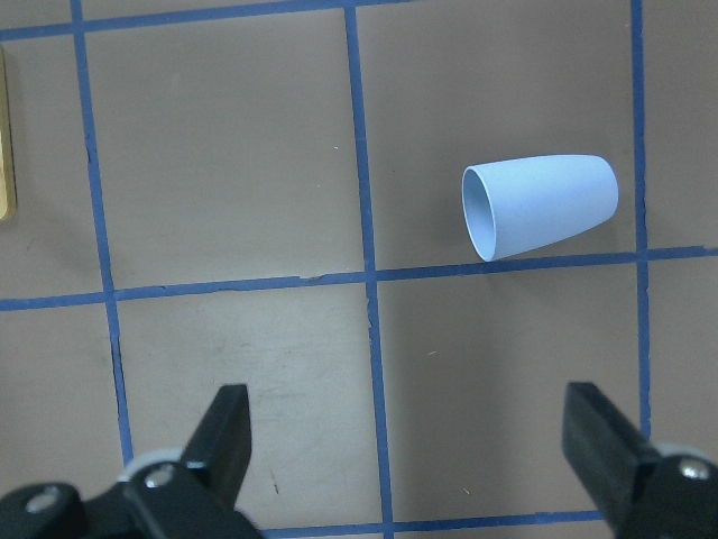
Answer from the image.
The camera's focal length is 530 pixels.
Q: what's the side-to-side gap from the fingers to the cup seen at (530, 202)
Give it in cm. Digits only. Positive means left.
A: -10.3
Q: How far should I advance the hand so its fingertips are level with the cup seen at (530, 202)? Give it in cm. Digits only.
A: 24.5
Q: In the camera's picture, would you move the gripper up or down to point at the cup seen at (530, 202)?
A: up
